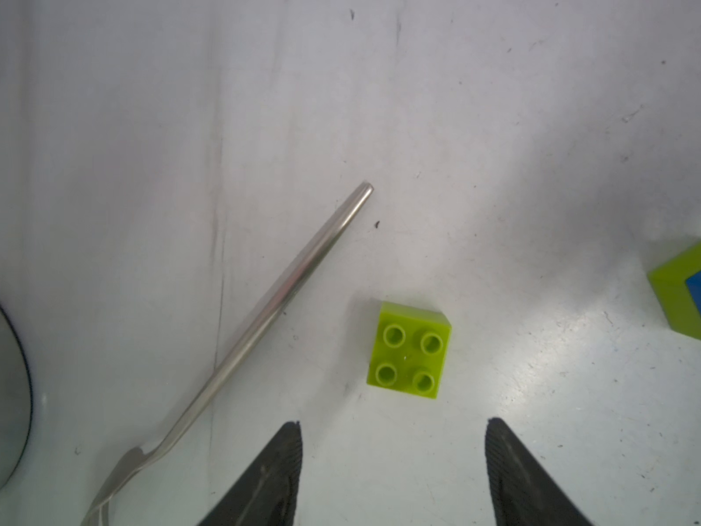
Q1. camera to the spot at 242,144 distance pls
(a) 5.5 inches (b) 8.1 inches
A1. a

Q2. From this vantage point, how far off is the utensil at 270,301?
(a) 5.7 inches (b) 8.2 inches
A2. a

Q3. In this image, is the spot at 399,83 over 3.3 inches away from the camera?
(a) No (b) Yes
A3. b

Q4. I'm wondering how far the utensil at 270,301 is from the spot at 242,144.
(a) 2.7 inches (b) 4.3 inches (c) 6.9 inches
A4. a

